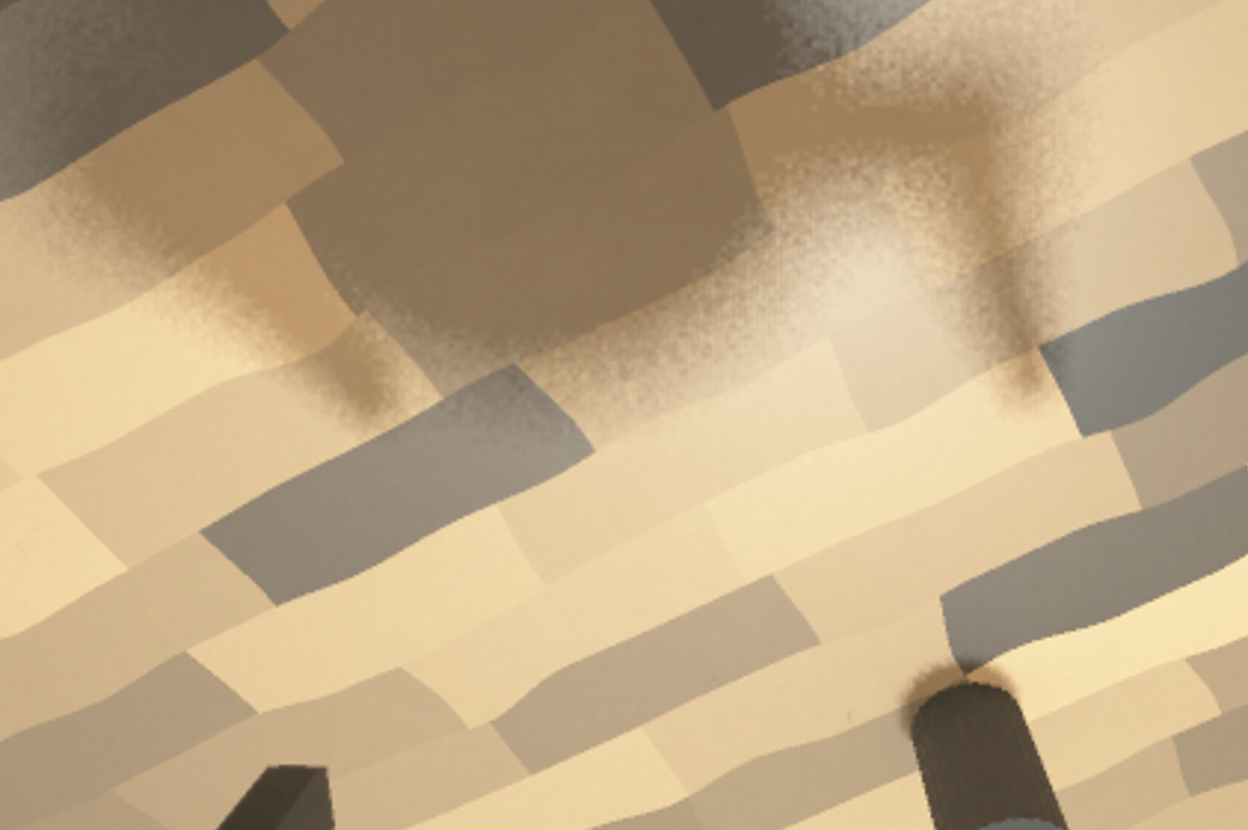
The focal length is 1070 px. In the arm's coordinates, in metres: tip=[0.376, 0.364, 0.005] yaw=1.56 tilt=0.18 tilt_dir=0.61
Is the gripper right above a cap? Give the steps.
Cap: pixel (991, 798)
Spot straight below the gripper: (753, 469)
Error right in the image ≈ 0.035 m
Error up in the image ≈ -0.045 m
Image right, in the arm's axes = (cos(yaw), sin(yaw)) = (cos(1.56), sin(1.56)) = (0.011, 1.000)
Image up, in the arm's axes = (-sin(yaw), cos(yaw)) = (-1.000, 0.011)
Move = error right · image right + error up · image up = 0.035 · (0.011, 1.000) + (-0.045) · (-1.000, 0.011) = (0.045, 0.035) m
Target = tip + move = (0.376, 0.364) + (0.045, 0.035) = (0.421, 0.399) m
Length of the move = √(0.045² + 0.035²) = 0.057 m
Lined up (within 0.02 m)? 0.057 ≥ 0.02, so no
